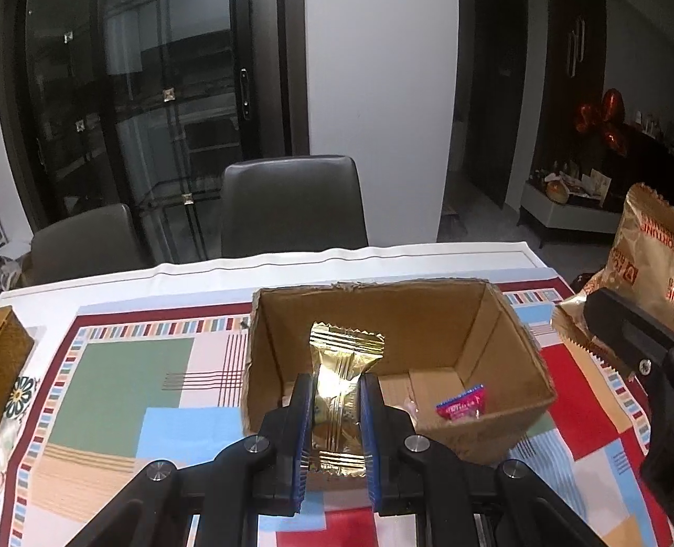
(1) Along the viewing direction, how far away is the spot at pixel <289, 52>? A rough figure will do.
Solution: 38 inches
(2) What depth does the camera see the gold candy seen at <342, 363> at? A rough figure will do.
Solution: 5 inches
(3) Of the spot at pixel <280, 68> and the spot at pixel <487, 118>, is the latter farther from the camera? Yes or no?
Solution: Yes
